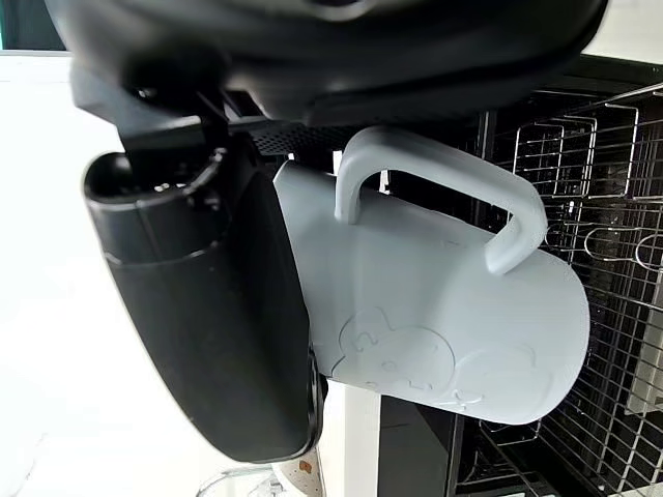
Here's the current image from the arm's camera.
What's the distance to point column 356, row 203 from the camera position? -> Around 3.5 inches
Estimate the distance that separates point column 535, row 223 and point column 520, row 417. -> Around 2.7 inches
In this image, which is closer: point column 221, row 389 or point column 603, row 255? -> Point column 221, row 389
Estimate the camera's range to point column 182, row 345. -> Around 2.4 inches
